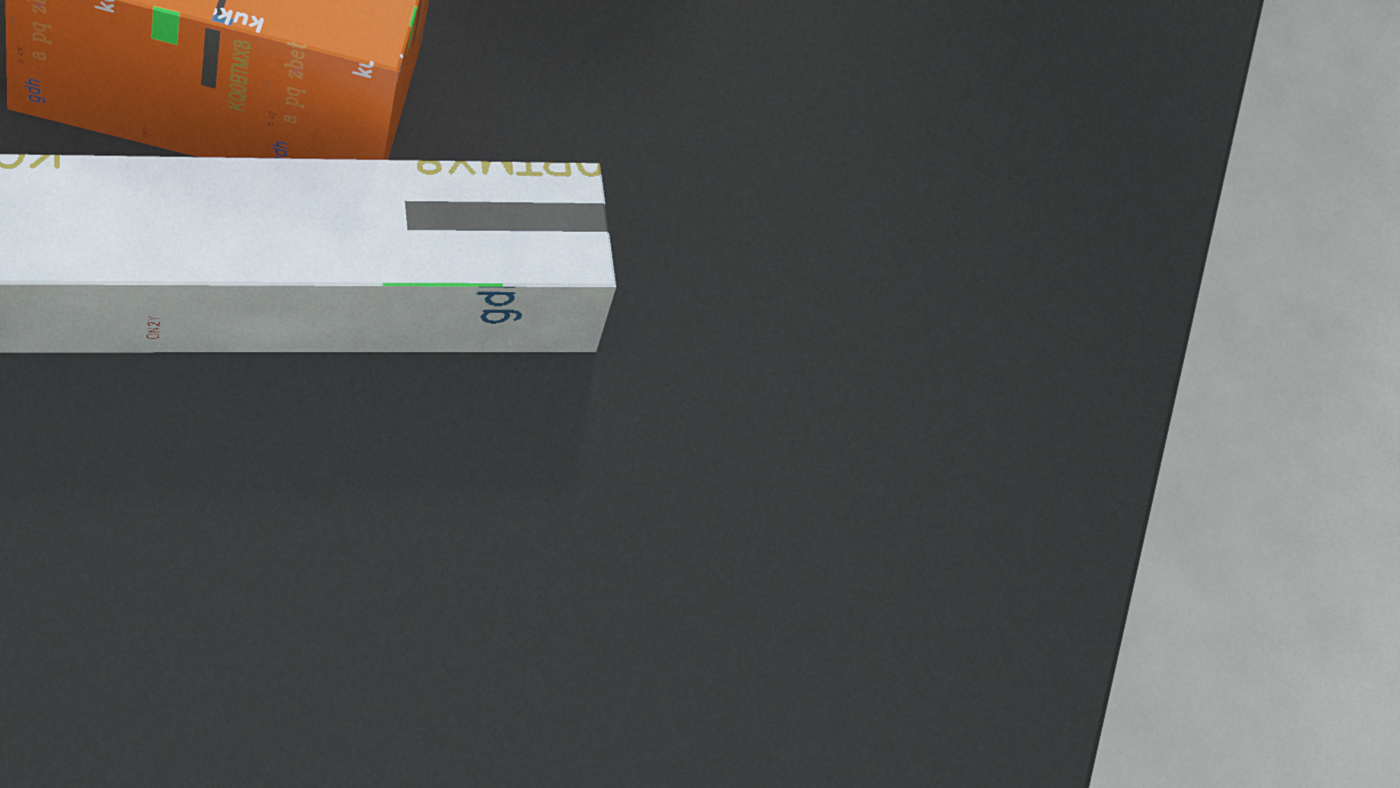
What is the distance between the surface at (x=541, y=464) and the surface at (x=316, y=182), measured point to point? 110 millimetres
What's the as-the-crow-flies distance from the surface at (x=1349, y=215) to the surface at (x=297, y=199)? 1096 millimetres
Does the surface at (x=1349, y=215) sit beyond the 1000 millimetres mark from the camera? Yes or no? yes
Out of the surface at (x=1394, y=598) and the surface at (x=541, y=464), which is closer in? the surface at (x=541, y=464)
What's the range from the camera to the surface at (x=390, y=339)? 860 millimetres
Find the distance between the surface at (x=316, y=182) and the camera. 848 millimetres
What is the depth value of the surface at (x=297, y=199)? 843 millimetres
what depth is the surface at (x=334, y=246) at 837 millimetres
